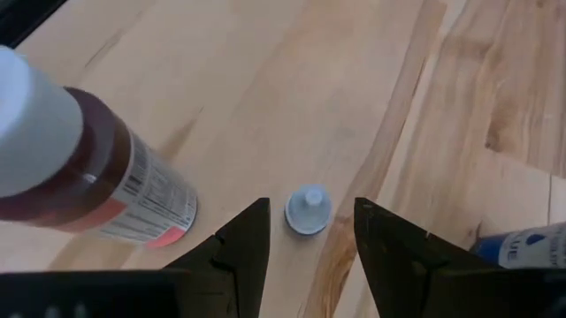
In pixel coordinates where y counts downward from the top row, which of the larger dark-red bottle at 97,182 or the blue-labelled bottle at 531,247 has the smaller y value?
[a] the larger dark-red bottle
[b] the blue-labelled bottle
[a]
From the camera's view, is it untrue that the larger dark-red bottle at 97,182 is not to the left of the blue-labelled bottle at 531,247?
[a] yes
[b] no
[a]
To bring the blue-labelled bottle at 531,247 horizontally closer to the larger dark-red bottle at 97,182, is moving it rightward in the image the wrong way?
[a] no
[b] yes
[b]
After applying np.flipud to the image, which would appear higher, the blue-labelled bottle at 531,247 or the larger dark-red bottle at 97,182?
[a] the blue-labelled bottle
[b] the larger dark-red bottle
[a]
If you set aside whichever of the larger dark-red bottle at 97,182 and the blue-labelled bottle at 531,247 is farther from the camera, is the larger dark-red bottle at 97,182 what remains?
[a] no
[b] yes
[b]
